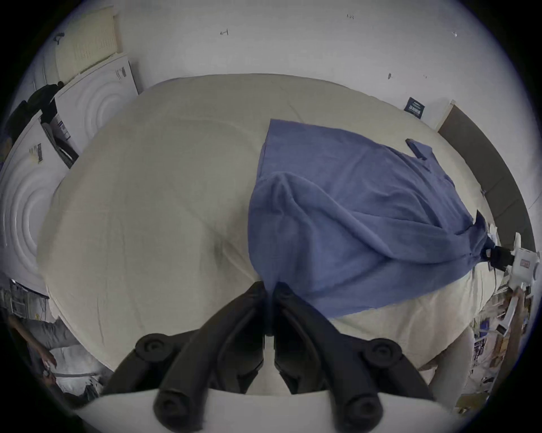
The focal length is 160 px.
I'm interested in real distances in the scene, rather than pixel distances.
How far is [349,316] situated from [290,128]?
0.347 metres

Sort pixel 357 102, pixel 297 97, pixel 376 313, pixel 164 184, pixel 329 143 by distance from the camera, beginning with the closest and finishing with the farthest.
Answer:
pixel 376 313
pixel 164 184
pixel 329 143
pixel 297 97
pixel 357 102

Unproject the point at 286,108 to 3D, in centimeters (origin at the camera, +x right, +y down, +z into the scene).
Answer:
(4.1, -29.2, 36.5)

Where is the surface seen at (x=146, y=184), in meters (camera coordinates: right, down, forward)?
(-0.215, -0.057, 0.218)

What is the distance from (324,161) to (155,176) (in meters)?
0.299

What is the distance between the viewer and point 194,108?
0.352 metres

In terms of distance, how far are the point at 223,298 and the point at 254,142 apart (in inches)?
10.09

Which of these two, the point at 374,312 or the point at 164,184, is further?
the point at 164,184

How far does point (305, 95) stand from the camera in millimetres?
445

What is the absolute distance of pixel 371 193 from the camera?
0.235m

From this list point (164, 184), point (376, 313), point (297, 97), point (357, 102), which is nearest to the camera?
point (376, 313)

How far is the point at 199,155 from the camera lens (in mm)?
251

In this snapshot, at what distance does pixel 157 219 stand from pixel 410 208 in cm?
42.1

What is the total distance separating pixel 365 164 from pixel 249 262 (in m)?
0.278

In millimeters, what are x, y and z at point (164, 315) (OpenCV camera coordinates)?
(-126, 116, 138)

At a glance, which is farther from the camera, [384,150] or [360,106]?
[360,106]

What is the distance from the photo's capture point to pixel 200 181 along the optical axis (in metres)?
0.224

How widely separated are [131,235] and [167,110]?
1.366ft

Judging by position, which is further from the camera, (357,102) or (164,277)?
(357,102)

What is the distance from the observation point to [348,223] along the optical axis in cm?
18.5

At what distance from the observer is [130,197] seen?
0.669 feet

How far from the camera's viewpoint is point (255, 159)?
252mm

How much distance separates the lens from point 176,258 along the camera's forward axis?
0.171 m
